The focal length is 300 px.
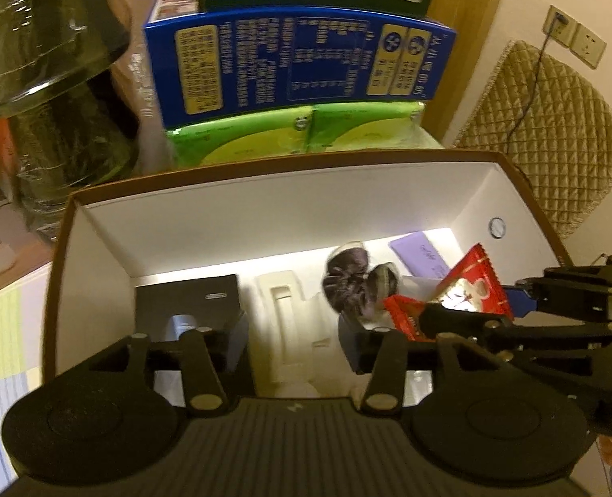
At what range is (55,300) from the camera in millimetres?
116

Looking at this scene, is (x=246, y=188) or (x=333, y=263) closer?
(x=246, y=188)

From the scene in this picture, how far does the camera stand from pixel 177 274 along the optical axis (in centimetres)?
24.9

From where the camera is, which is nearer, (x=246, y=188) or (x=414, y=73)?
(x=246, y=188)

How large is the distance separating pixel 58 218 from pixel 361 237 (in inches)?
10.69

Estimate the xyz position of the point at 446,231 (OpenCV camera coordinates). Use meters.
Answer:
(0.158, -0.019, 0.312)

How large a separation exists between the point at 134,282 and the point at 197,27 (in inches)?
8.47

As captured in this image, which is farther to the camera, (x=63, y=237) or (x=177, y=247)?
(x=177, y=247)

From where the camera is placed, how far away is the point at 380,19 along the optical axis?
188 millimetres

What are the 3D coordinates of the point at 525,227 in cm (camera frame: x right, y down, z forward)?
(19.1, -1.7, 20.8)

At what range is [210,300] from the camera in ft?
0.645

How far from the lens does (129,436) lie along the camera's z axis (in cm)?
4.3

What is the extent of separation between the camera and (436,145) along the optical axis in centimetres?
40.4

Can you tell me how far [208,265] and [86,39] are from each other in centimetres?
20.7

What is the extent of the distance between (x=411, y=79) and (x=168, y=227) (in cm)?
26.3

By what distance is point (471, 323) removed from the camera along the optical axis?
12.3 cm

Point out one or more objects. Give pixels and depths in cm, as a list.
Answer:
- black carton [188, 301]: 19.3 cm

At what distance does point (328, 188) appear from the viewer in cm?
20.8
